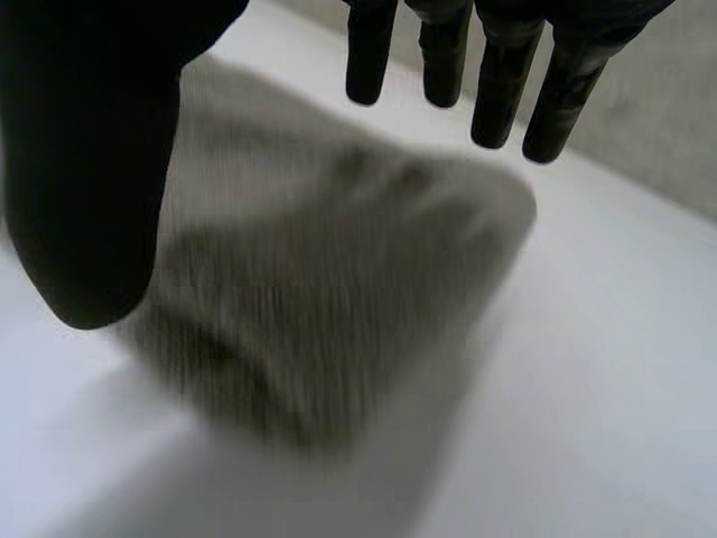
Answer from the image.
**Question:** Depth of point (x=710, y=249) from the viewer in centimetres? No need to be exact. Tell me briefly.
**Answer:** 50 centimetres or so.

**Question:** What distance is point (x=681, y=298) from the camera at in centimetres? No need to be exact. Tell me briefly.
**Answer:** Approximately 43 centimetres.

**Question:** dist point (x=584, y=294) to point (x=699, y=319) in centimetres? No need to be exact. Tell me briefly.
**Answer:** I get 12 centimetres.

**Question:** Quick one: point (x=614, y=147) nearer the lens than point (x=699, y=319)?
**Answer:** no

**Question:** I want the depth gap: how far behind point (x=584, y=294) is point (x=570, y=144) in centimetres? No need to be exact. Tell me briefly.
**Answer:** About 22 centimetres further away.

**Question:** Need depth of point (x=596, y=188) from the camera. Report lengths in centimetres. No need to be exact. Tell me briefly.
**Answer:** Somewhere near 54 centimetres.

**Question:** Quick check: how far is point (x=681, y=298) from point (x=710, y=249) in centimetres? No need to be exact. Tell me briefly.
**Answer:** Around 13 centimetres.

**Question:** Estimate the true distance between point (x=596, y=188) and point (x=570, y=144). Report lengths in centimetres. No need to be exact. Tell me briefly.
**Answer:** approx 11 centimetres

